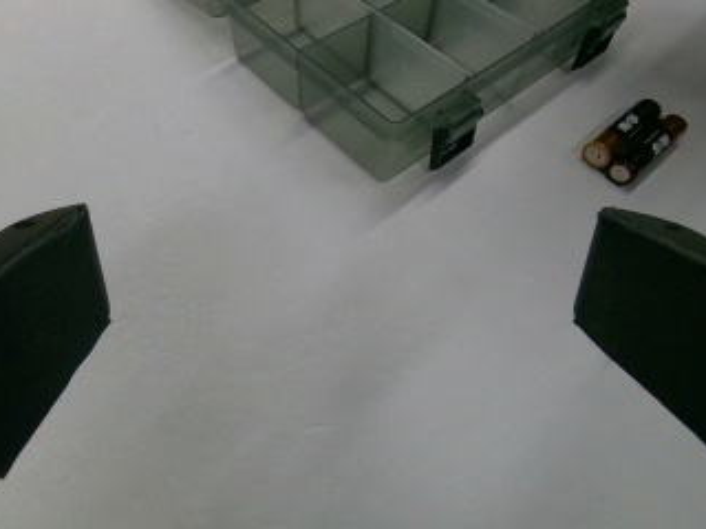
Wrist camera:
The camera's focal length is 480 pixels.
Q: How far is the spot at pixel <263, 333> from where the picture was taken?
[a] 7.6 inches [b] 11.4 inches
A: [a] 7.6 inches
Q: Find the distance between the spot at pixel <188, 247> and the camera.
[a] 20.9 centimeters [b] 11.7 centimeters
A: [a] 20.9 centimeters
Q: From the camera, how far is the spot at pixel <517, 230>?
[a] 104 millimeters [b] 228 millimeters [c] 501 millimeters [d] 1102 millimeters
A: [b] 228 millimeters
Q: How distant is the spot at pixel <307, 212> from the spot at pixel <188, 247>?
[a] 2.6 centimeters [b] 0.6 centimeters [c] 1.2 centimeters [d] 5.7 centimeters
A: [d] 5.7 centimeters
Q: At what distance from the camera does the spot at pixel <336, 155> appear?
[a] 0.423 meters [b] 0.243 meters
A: [b] 0.243 meters
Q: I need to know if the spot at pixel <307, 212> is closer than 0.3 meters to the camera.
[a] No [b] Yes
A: [b] Yes
